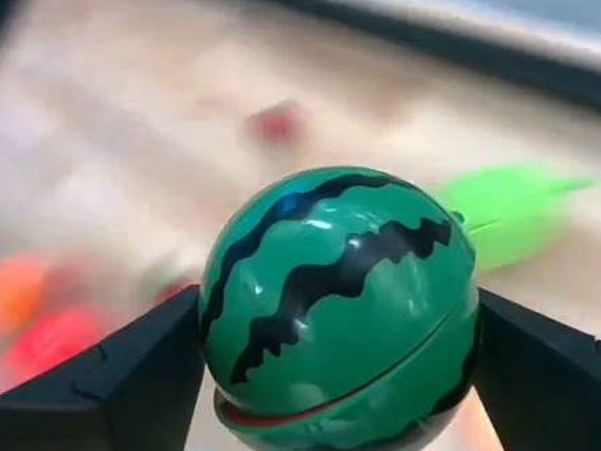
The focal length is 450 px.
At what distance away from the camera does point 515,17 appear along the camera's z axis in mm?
259

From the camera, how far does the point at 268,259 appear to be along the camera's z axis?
0.08 metres

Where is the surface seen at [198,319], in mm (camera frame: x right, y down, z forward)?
(-20, 19, 90)

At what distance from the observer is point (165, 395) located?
7.6 cm

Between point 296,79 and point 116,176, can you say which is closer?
point 296,79

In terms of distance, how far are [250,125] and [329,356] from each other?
269 mm

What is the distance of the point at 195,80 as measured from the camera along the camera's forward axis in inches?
13.96

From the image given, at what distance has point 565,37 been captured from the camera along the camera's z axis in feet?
0.79

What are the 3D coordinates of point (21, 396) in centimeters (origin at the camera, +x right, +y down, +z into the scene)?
(-3.6, 2.2, 5.7)

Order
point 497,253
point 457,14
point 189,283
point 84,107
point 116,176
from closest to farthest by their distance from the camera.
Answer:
1. point 497,253
2. point 457,14
3. point 189,283
4. point 116,176
5. point 84,107

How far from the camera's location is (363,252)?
7.5 cm

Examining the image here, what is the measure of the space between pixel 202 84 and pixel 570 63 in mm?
248

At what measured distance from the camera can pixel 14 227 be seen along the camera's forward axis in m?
0.41

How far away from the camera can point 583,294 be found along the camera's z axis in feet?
0.72

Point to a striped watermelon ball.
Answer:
(337,319)

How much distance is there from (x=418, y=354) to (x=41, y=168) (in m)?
0.42

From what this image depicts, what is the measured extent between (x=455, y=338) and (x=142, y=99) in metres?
0.36

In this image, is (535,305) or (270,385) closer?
(270,385)
